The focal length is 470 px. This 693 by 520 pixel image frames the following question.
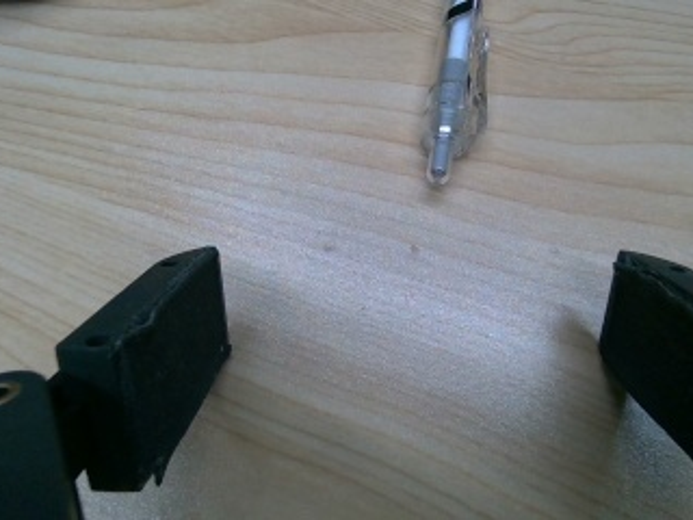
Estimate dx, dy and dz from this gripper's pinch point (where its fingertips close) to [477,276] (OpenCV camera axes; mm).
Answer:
(15, -3, -5)

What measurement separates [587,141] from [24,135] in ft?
0.501

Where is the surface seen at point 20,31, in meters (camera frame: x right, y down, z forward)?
(-0.102, -0.072, 0.153)

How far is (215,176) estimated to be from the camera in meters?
0.123

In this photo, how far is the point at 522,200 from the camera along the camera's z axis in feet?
0.379

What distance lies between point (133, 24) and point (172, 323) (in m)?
0.122

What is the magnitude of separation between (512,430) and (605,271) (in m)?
0.044

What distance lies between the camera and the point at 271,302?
4.19 inches

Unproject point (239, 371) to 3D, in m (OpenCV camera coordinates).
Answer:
(-0.022, 0.023, 0.099)

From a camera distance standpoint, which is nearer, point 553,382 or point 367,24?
point 553,382

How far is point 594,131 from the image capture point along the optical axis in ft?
0.409

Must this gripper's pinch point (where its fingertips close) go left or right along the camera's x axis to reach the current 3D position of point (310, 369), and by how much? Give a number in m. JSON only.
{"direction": "left", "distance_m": 0.023}

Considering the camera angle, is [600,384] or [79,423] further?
[600,384]

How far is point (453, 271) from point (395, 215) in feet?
0.066

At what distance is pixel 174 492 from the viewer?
9.0 cm

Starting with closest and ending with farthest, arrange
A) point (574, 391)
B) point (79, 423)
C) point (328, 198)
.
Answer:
1. point (79, 423)
2. point (574, 391)
3. point (328, 198)

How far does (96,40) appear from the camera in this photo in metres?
0.150

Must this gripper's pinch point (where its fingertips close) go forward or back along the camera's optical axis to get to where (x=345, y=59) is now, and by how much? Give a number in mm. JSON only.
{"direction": "forward", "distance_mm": 29}

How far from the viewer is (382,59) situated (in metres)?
0.141

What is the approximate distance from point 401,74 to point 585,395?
0.099m

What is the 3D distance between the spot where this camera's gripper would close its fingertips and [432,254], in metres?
0.009

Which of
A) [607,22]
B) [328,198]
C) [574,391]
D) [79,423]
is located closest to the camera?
[79,423]

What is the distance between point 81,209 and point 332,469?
0.287 ft

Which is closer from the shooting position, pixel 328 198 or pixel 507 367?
pixel 507 367

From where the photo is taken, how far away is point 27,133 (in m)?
0.133

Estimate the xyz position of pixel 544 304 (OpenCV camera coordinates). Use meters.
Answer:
(0.044, 0.010, 0.103)

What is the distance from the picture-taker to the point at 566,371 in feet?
0.314
